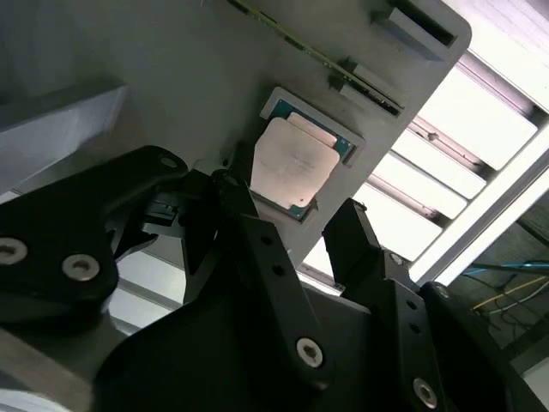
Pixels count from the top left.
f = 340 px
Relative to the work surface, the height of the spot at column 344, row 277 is 0.094 m.
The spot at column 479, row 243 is 0.000 m above the work surface.
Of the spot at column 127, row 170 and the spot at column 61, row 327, the spot at column 61, row 327 is higher.
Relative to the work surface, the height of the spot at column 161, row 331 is 0.150 m.
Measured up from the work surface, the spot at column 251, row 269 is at 0.133 m.
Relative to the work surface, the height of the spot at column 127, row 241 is 0.114 m.
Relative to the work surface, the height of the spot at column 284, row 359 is 0.155 m.
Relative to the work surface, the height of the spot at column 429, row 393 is 0.154 m.
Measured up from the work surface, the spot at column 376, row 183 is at 0.000 m.
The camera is 0.196 m above the work surface.
